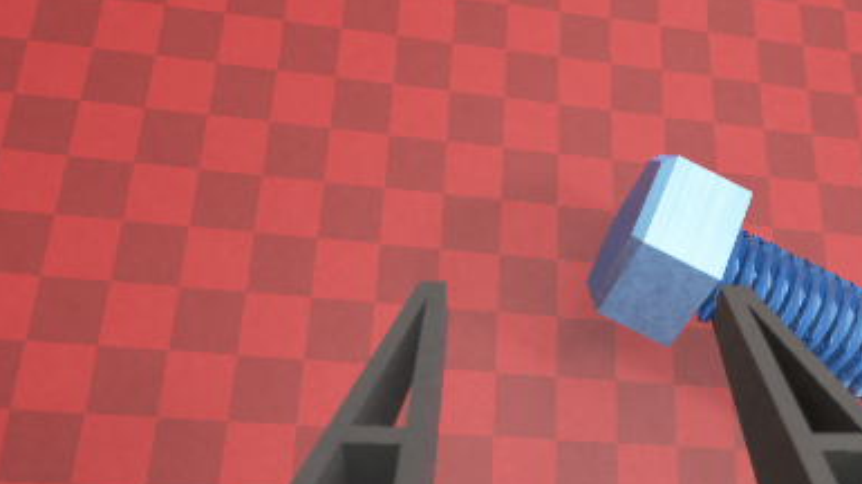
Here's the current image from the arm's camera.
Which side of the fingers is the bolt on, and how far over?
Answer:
1.8 inches to the right
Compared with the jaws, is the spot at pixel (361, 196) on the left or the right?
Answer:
Left
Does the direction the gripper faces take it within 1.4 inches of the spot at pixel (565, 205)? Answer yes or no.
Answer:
Yes
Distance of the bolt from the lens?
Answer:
About 5.7 inches
